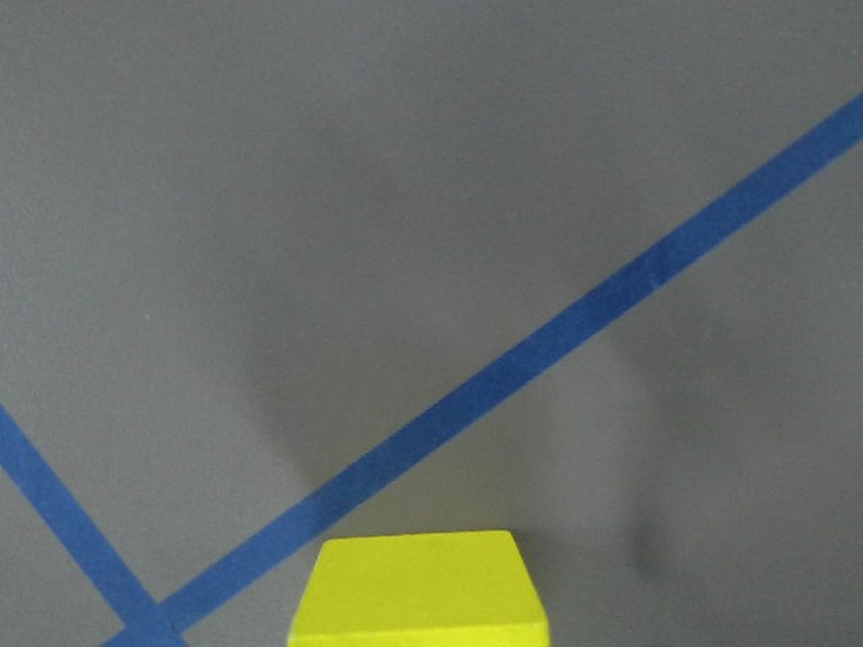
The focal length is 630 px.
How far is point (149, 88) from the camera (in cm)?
15.9
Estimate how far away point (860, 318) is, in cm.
16.5
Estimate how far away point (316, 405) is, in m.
0.165
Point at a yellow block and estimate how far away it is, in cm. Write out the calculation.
Position in the image: (441, 589)
Edge pixels: (306, 589), (533, 589)
Size in the image = 533 − 306 = 227 px
Real size ≈ 4.9 cm
Distance from the camera = focal length × real size ÷ size in the image = 630 × 4.9 ÷ 227 = 13.6 cm
